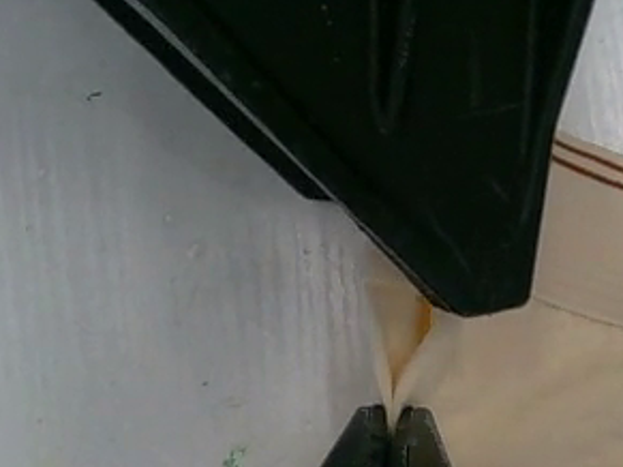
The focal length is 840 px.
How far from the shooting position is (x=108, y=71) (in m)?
0.20

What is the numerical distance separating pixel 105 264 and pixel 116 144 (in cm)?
2.6

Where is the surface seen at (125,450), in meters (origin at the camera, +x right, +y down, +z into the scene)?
(-0.039, 0.047, 0.185)

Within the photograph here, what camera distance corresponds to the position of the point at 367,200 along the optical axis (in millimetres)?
107

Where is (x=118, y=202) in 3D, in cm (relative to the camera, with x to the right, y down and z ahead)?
(-4.1, -0.6, 19.2)

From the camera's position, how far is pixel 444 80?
106 millimetres

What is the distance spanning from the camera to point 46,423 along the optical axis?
18.8 centimetres

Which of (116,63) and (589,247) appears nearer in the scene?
(589,247)

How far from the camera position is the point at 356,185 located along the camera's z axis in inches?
4.18

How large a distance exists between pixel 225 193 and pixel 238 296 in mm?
23

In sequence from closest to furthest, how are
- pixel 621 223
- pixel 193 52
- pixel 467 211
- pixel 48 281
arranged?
pixel 193 52 → pixel 467 211 → pixel 621 223 → pixel 48 281

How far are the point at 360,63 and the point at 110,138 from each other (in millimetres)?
105

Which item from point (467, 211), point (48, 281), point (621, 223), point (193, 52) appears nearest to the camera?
point (193, 52)

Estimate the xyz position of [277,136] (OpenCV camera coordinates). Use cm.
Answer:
(-0.4, -1.1, 10.1)

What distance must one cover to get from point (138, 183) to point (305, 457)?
0.07 metres

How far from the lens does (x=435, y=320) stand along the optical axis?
6.91 inches

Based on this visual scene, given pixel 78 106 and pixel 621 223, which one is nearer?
pixel 621 223

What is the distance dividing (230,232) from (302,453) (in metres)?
0.05

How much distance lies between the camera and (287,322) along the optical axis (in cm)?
18.4

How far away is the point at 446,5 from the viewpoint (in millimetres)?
102

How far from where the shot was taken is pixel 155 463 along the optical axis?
18.4 centimetres

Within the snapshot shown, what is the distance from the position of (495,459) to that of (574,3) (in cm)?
10.3
